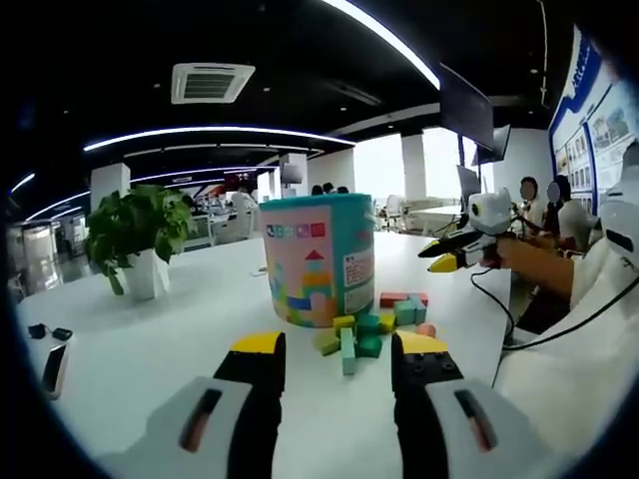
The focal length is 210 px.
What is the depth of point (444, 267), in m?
0.31
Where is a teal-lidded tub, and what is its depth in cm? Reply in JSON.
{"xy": [318, 237], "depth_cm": 28.7}
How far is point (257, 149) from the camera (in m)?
5.64
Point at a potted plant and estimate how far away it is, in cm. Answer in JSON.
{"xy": [154, 237], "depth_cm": 36.5}
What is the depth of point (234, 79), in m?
1.70
